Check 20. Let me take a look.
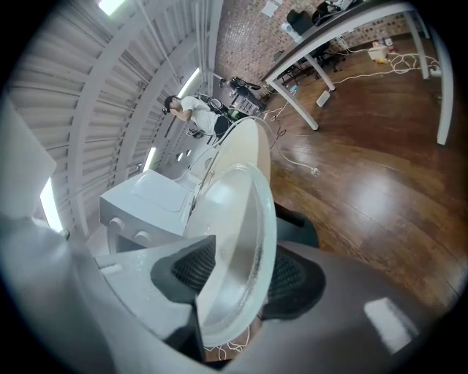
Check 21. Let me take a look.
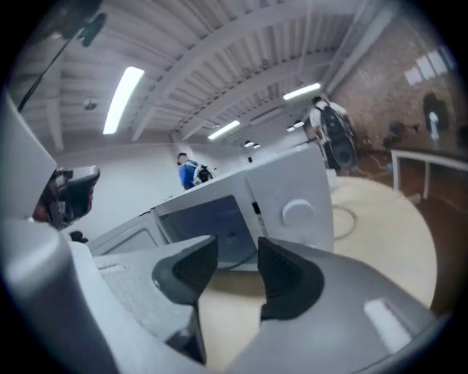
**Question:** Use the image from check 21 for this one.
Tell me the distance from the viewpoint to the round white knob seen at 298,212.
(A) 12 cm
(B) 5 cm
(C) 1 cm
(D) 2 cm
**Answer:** A

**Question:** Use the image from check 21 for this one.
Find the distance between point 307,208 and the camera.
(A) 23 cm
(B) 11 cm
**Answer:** B

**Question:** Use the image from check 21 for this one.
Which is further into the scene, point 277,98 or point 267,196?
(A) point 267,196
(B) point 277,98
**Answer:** B

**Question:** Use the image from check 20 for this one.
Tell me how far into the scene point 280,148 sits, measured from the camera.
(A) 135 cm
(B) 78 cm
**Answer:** A

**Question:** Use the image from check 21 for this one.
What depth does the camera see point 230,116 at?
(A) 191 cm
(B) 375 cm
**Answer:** B

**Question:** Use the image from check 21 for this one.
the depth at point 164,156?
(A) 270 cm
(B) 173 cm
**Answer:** A

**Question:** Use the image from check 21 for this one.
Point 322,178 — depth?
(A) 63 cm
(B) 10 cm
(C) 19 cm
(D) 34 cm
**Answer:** B

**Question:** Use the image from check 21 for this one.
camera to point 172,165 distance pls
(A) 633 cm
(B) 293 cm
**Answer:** B

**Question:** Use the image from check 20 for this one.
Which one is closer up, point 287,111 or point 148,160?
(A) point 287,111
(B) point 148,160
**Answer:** A

